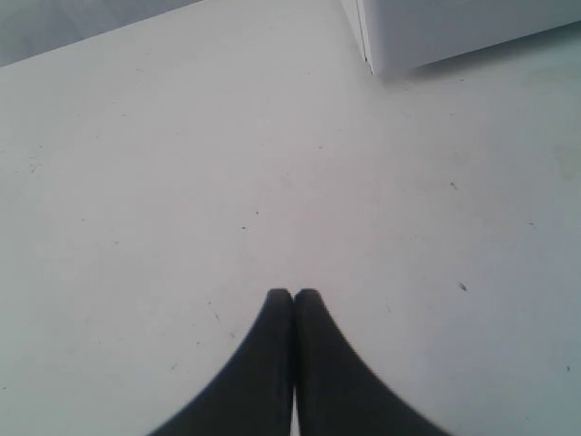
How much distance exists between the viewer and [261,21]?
1.939ft

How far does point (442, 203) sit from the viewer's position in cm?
32.2

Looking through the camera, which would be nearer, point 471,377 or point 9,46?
point 471,377

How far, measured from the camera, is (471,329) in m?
0.252

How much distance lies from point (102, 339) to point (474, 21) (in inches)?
14.76

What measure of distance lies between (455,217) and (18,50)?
0.771 metres

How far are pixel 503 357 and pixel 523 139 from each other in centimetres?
17.8

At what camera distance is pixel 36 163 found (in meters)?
0.497

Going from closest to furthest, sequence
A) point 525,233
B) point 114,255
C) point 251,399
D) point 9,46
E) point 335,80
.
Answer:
point 251,399, point 525,233, point 114,255, point 335,80, point 9,46

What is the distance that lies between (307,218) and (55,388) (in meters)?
0.192

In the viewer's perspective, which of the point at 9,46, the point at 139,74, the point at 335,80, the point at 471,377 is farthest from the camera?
the point at 9,46

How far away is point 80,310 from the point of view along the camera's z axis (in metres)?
0.335

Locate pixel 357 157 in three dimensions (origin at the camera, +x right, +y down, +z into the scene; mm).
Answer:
(54, -49, 377)

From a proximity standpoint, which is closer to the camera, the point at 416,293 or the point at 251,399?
the point at 251,399

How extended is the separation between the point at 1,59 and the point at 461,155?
0.770 meters

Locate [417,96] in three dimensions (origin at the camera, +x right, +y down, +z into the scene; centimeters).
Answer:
(11.1, -10.6, 41.0)

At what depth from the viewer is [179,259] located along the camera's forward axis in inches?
13.61

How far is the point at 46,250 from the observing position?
0.394 meters

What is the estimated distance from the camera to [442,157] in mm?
353

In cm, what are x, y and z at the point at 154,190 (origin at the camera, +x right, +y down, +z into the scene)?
(-12.0, -2.4, 41.3)

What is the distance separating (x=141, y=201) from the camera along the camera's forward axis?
40.6 centimetres

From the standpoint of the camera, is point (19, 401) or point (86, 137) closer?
point (19, 401)

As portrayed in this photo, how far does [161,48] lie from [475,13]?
39.7cm
